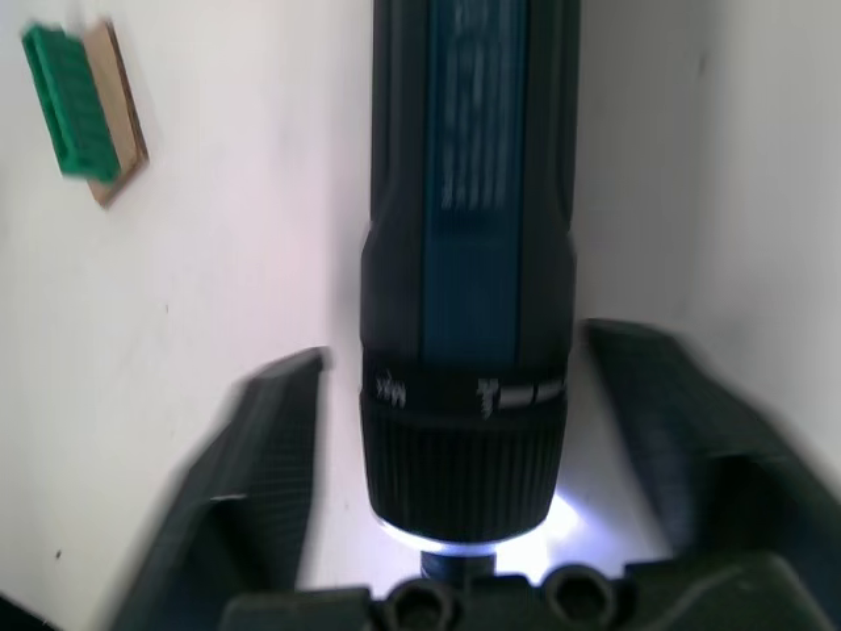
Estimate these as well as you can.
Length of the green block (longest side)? 5.2cm
